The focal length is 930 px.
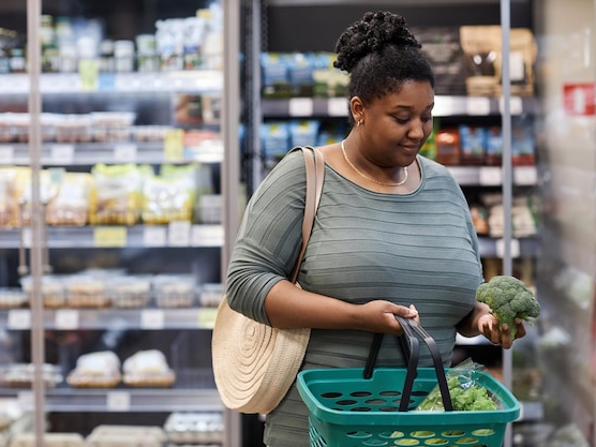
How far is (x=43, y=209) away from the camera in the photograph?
3.74 meters

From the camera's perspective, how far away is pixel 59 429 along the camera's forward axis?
412cm

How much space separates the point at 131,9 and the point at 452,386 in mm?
2887

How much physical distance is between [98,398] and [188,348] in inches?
18.6

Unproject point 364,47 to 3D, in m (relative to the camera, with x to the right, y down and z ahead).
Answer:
(0.14, -0.36, 1.90)

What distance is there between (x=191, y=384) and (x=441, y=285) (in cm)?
231

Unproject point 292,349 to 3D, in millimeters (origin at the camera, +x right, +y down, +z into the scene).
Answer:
(-12, 257, 1888)

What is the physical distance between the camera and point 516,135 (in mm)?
4009

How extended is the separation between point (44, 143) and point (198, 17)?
32.9 inches

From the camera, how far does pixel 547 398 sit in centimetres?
416

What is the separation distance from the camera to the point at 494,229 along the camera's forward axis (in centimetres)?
390

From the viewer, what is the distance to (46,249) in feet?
12.2

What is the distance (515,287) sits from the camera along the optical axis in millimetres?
1654

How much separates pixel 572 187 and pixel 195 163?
1.64 m

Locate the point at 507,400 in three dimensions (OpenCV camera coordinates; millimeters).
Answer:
(344, 290, 1531)

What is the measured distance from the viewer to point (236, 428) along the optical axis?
12.1 feet

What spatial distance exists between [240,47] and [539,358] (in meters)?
1.94

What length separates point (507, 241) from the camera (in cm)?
375
